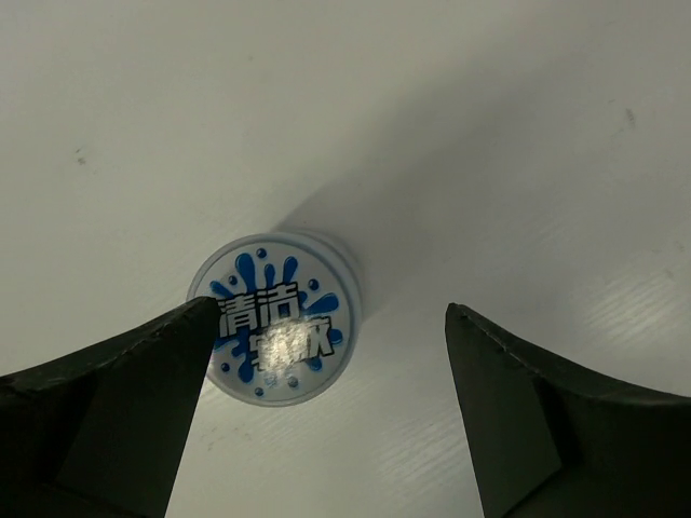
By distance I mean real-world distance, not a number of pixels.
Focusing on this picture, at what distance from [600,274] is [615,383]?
6.13 inches

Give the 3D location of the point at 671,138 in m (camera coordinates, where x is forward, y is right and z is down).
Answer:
(0.203, 0.158, -0.060)

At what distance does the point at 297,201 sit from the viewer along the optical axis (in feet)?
0.720

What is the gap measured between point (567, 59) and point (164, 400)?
0.741 ft

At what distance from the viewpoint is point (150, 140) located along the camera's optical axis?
0.222 m

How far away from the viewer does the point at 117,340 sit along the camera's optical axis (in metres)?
0.103

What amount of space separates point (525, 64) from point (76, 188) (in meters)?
0.241

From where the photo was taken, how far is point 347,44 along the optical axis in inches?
8.29

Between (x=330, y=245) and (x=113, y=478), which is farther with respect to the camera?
(x=330, y=245)

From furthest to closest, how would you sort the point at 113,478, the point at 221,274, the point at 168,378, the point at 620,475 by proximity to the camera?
the point at 221,274
the point at 168,378
the point at 113,478
the point at 620,475

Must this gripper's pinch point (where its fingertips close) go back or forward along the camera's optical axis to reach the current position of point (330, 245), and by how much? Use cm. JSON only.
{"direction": "forward", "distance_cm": 7.1}

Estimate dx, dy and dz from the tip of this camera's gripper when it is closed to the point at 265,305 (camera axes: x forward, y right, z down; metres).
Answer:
(0.005, -0.023, -0.001)

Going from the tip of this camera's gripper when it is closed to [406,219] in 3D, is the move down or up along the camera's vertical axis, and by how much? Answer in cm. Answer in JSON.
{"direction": "up", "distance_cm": 3.9}

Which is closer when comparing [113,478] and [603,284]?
[113,478]

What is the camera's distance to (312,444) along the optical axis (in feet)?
0.757

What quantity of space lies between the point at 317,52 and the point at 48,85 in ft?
0.477

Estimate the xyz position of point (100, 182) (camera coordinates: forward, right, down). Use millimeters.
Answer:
(226, -131, -43)

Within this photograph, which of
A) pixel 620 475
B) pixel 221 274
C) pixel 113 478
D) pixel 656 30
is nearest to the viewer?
pixel 620 475

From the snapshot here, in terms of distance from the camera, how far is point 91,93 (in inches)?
8.73

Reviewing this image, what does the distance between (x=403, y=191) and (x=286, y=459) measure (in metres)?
0.158

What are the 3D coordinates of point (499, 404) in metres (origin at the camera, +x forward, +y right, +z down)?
(0.097, 0.035, 0.032)

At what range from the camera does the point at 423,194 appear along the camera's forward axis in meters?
0.215

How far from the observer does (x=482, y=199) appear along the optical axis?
21.3cm

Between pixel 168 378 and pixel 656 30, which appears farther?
pixel 656 30

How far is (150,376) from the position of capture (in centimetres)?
10.3

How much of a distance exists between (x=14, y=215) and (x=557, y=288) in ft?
0.961

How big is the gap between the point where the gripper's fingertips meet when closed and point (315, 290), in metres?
0.009
